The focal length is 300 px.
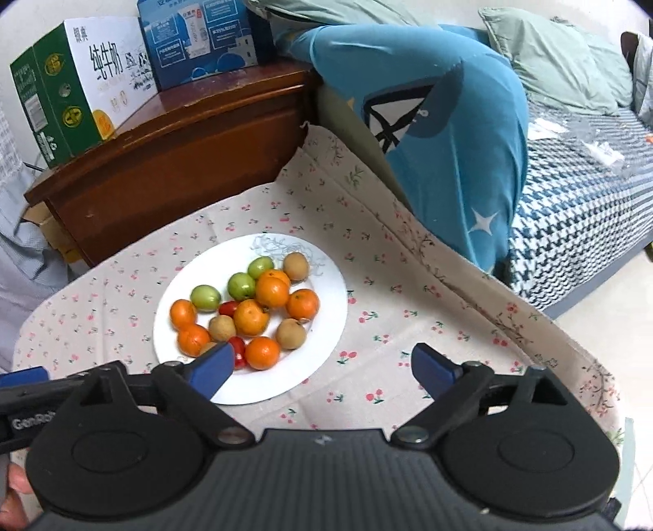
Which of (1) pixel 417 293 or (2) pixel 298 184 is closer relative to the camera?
(1) pixel 417 293

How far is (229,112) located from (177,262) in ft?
0.708

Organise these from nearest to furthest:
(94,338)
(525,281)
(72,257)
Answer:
(525,281) < (94,338) < (72,257)

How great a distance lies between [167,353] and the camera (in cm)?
26.5

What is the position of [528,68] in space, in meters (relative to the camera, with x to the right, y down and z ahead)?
(0.596, -0.595, 0.573)

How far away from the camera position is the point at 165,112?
32.2 centimetres

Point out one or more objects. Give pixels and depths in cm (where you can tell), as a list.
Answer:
- bed [579,191]
- blue cushion [429,135]: 19.6 cm

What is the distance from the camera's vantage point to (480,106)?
0.497 ft

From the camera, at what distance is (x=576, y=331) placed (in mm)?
479

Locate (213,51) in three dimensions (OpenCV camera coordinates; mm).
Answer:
(-212, -430, 443)

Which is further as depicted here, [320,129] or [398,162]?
[320,129]

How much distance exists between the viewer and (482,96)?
0.147m

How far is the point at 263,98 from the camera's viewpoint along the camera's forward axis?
0.354m

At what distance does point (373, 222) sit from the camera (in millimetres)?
330

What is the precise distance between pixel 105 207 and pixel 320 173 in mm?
340

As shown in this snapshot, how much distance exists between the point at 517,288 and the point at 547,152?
11.03 inches

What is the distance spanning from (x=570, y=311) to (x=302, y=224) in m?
0.611

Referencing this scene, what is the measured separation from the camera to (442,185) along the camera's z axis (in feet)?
0.675
